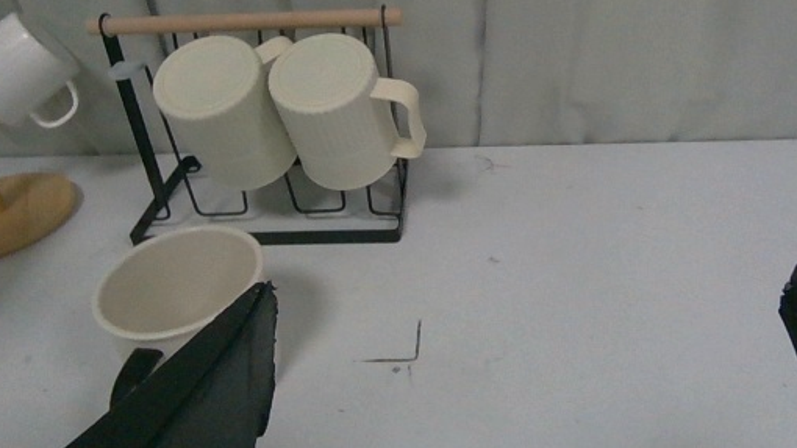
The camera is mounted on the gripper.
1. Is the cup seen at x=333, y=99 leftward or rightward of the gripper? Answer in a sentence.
It's left for the cup seen at x=333, y=99.
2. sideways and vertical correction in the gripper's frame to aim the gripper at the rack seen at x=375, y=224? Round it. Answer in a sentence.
Shift 8 centimetres left and 25 centimetres down.
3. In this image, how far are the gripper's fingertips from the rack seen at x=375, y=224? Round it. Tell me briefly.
Something like 44 centimetres.
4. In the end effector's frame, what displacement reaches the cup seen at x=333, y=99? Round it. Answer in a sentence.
Move the gripper 9 centimetres left, 11 centimetres down and 30 centimetres forward.
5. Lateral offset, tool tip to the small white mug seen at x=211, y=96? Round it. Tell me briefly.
17 centimetres left or so.
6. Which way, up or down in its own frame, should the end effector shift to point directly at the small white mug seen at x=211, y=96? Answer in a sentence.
Shift down.
